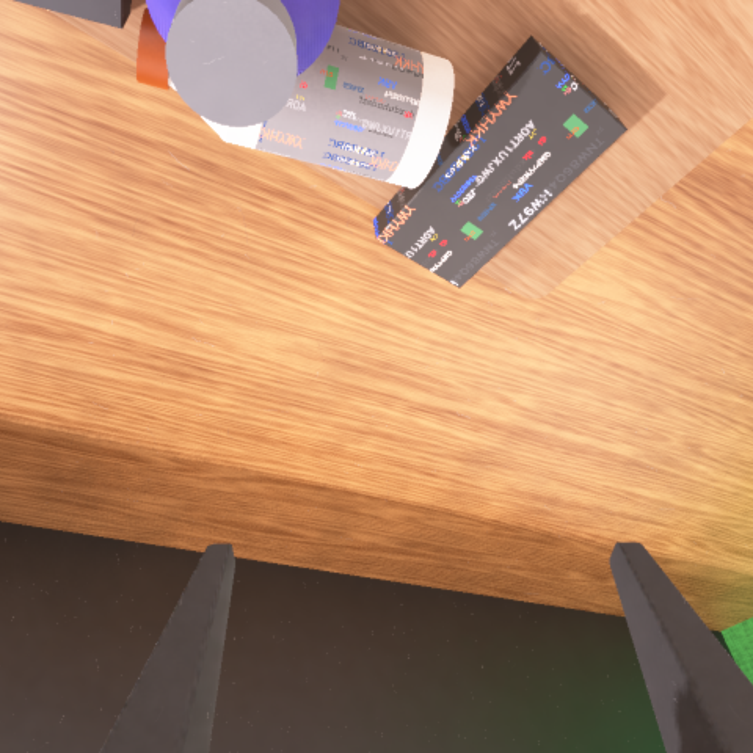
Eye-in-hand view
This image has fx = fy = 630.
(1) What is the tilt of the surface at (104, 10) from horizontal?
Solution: 0°
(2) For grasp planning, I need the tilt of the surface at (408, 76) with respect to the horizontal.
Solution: 58°
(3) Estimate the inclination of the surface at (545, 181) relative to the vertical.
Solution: 90°
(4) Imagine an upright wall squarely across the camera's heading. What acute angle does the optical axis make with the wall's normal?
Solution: 42°
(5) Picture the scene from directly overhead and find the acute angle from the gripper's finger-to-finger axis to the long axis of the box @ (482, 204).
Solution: 53°
